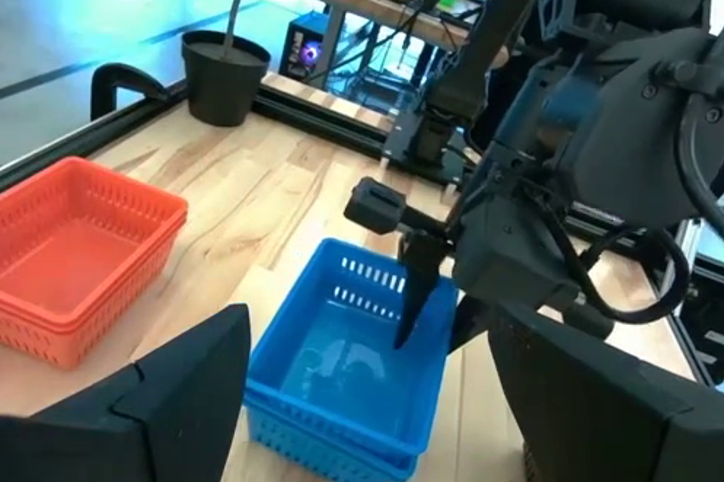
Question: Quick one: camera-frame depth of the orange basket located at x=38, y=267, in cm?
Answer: 37.5 centimeters

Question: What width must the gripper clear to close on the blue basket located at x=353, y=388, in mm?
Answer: 119 millimeters

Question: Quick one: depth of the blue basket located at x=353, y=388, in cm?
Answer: 36.4 centimeters

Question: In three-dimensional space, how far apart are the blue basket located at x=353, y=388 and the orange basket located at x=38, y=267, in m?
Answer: 0.268 meters

